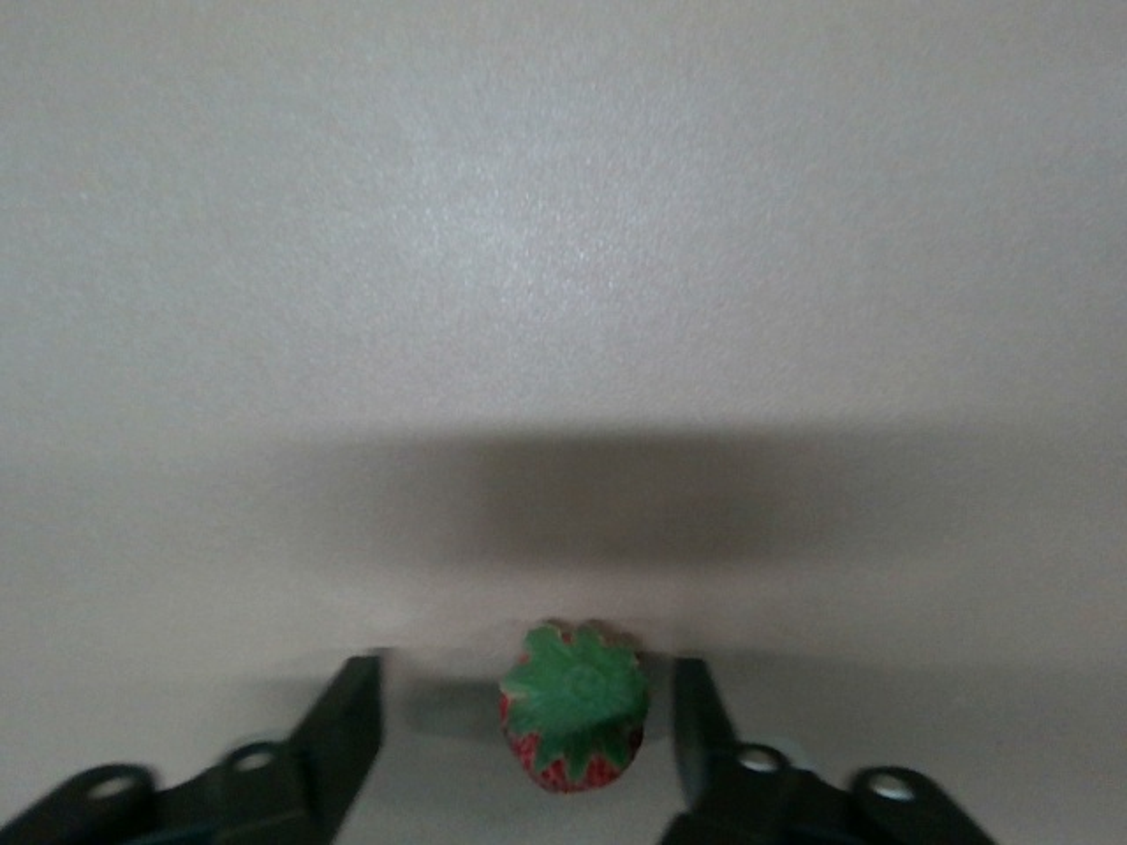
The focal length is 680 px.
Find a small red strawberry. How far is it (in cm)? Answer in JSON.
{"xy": [573, 696], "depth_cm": 14.0}
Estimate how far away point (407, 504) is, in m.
0.150
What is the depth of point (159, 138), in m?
0.143
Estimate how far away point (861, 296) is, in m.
0.142
